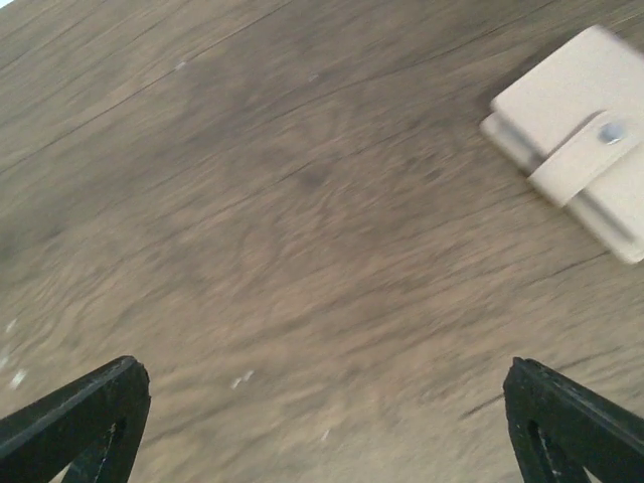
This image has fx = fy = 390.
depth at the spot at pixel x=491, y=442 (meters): 0.18
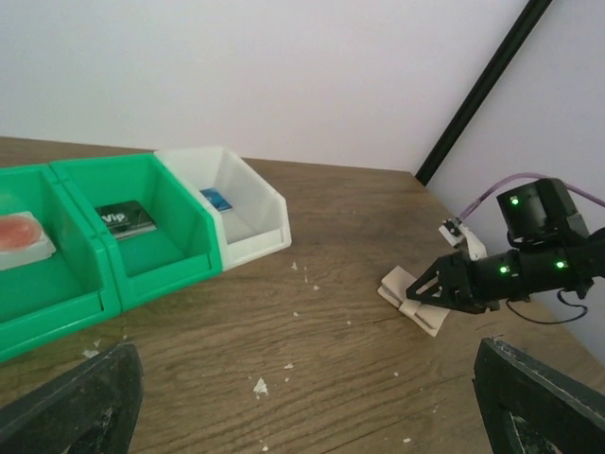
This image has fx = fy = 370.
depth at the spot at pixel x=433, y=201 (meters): 0.89
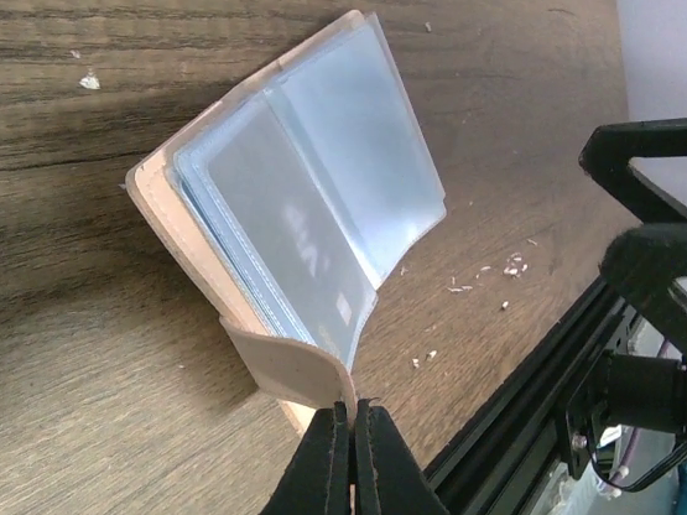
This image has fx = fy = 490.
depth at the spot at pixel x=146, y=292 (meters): 0.15
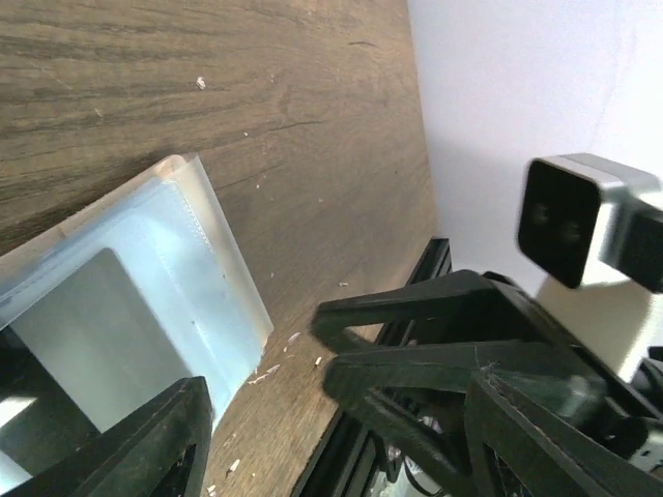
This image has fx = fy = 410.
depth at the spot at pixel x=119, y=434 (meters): 0.07
